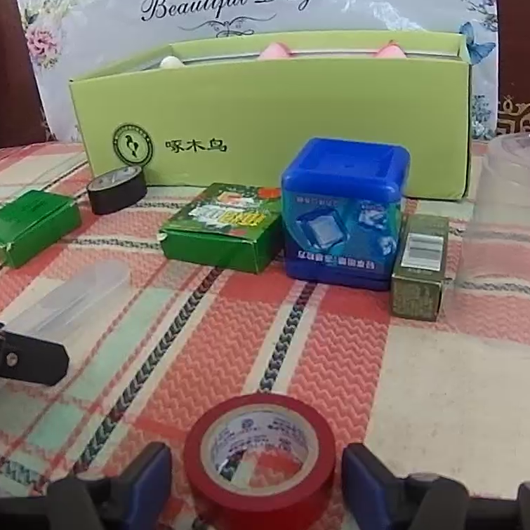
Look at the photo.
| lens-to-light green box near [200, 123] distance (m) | 0.33 |
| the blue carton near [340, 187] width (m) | 0.05 |
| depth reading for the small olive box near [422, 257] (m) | 0.22 |
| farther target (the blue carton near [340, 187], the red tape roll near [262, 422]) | blue carton |
